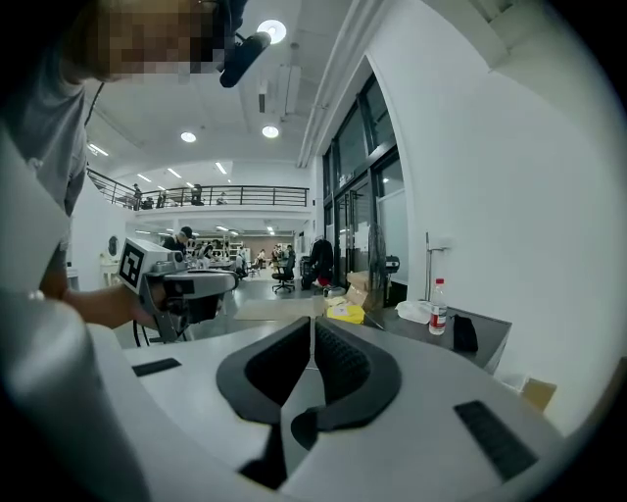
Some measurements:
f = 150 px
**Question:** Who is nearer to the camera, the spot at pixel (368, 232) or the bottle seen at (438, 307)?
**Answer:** The bottle seen at (438, 307)

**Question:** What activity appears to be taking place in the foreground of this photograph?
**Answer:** A person appears to be operating a hand-held gripper device bearing a square black-and-white marker.

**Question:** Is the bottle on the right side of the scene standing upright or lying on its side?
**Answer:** Standing upright.

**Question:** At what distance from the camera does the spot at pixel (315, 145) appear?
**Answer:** Approximately 386 cm

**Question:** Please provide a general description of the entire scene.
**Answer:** The photograph is a wide-angle view from a gripper, whose black jaws appear at the lower centre, with a person holding a marked device on the left. Behind them is a bright, white-walled workspace with several people, office chairs and an upper level with a railing. On the right are tall dark-framed windows and a grey surface holding a bottle and other items.

